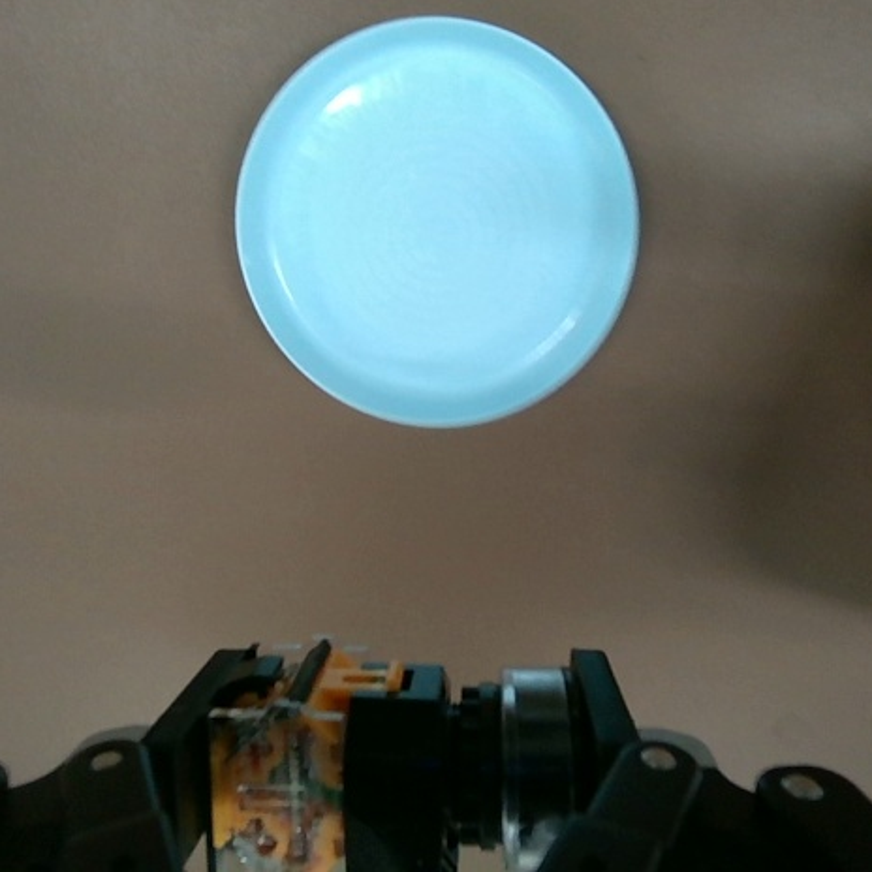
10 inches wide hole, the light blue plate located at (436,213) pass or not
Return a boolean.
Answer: True
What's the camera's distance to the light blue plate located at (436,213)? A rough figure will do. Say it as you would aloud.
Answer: Fourteen inches.
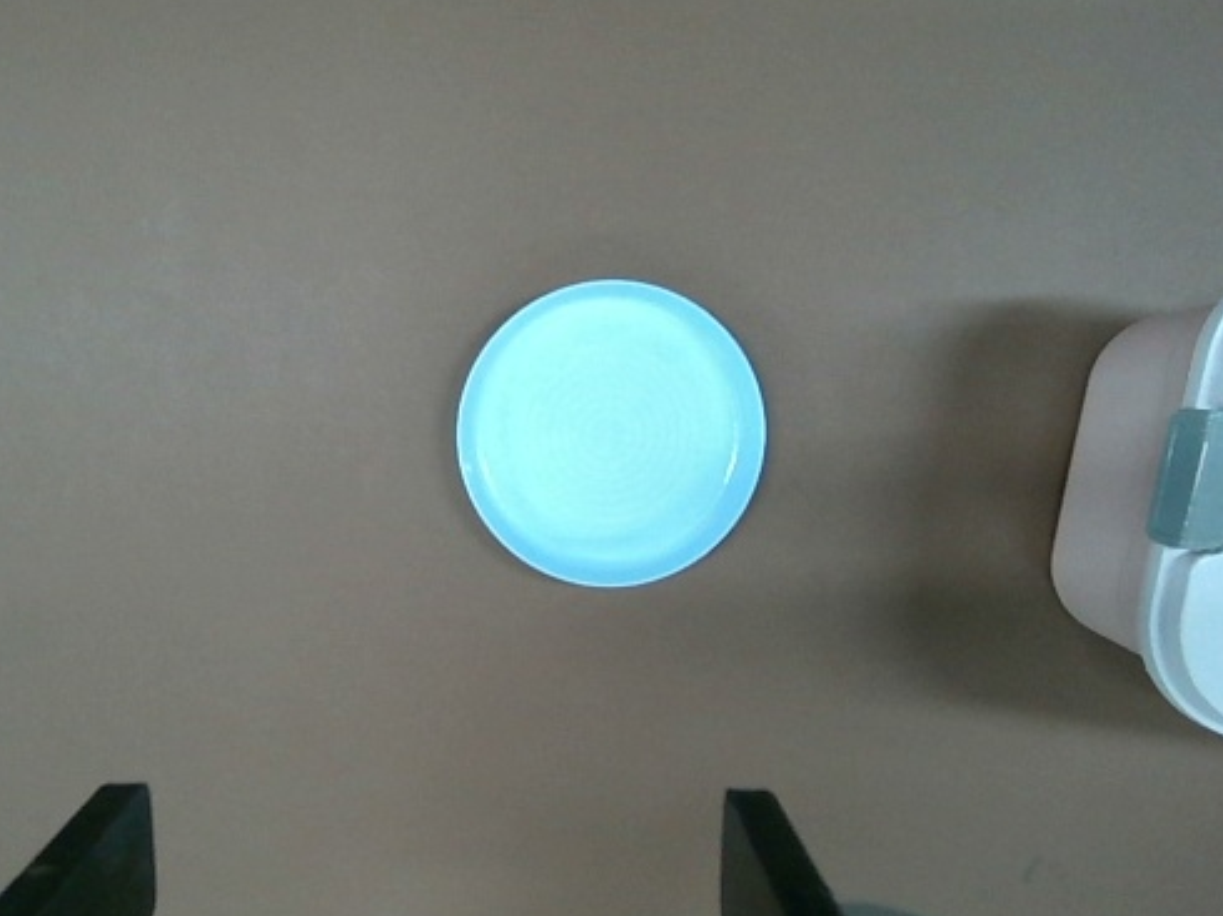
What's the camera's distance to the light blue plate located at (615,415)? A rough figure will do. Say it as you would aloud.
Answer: Twenty-four inches.
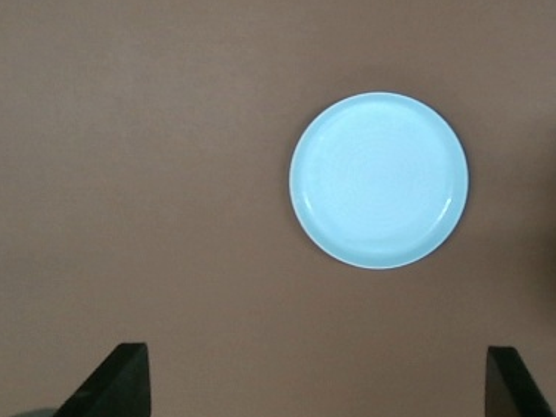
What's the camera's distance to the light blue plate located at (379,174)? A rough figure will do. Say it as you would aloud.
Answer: Twenty-four inches.
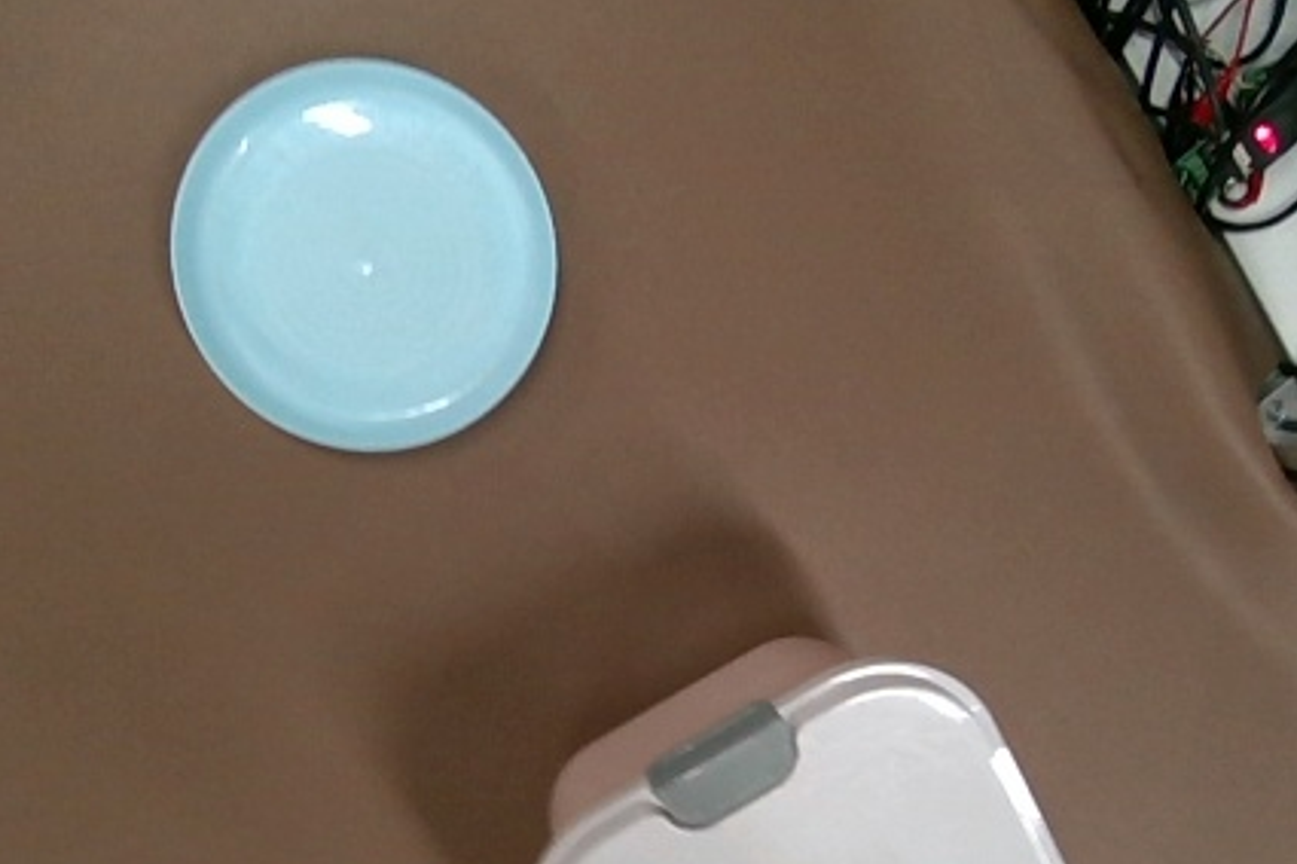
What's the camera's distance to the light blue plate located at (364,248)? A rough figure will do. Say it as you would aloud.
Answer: Twenty-three inches.
